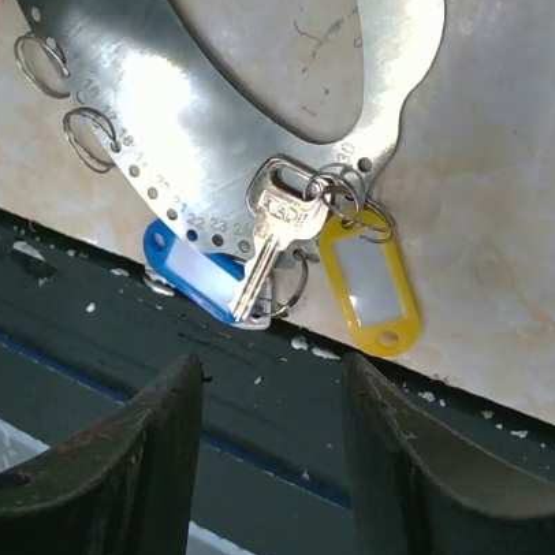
Q: Could you estimate the x, y, z coordinates of the silver key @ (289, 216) relative to the camera? I'd like them in inches, and the axes are x right, y down, z forward.
A: (0.0, -0.8, 7.1)
Q: in camera coordinates (x right, y down, z forward), what is the position of the yellow tag? use inches.
A: (0.9, -0.2, 7.1)
